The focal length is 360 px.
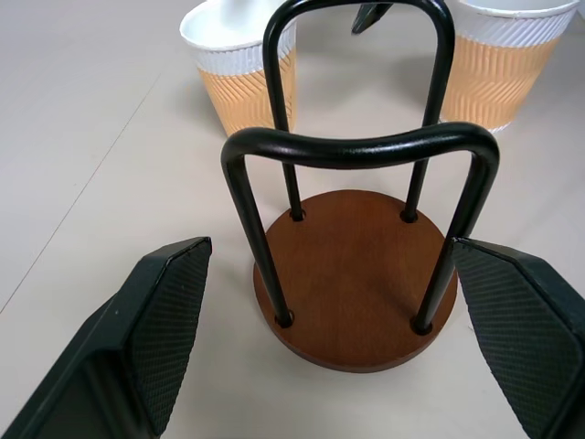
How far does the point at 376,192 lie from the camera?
0.22 meters

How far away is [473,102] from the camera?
0.765ft

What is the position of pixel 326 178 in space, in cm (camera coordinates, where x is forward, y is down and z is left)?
(24.4, -2.8, -2.2)

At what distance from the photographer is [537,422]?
0.219 feet

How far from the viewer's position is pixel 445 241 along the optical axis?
0.372 feet

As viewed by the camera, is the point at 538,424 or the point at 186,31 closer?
the point at 538,424

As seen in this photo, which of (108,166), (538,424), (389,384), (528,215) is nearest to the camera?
(538,424)

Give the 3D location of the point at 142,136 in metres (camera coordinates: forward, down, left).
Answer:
(0.297, -0.070, 0.126)

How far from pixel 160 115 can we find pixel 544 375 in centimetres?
31.8

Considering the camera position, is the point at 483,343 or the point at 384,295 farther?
the point at 384,295

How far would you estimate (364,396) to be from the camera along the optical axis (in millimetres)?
162

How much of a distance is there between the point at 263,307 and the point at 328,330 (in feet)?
0.12

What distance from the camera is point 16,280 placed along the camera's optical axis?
0.743 ft

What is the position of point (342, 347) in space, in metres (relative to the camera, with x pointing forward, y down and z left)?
(0.167, 0.059, -0.023)

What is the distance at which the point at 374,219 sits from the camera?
20.8 cm

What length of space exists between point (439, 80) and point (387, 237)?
0.296 ft

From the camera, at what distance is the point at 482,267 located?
0.290 feet

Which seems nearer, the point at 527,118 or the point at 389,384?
the point at 389,384

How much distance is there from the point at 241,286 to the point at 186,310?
0.394 ft

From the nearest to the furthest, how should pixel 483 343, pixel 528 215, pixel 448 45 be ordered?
pixel 483 343
pixel 448 45
pixel 528 215

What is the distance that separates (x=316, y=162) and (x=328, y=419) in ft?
0.43

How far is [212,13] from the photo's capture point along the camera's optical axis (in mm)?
236

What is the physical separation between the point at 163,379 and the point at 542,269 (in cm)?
8.0
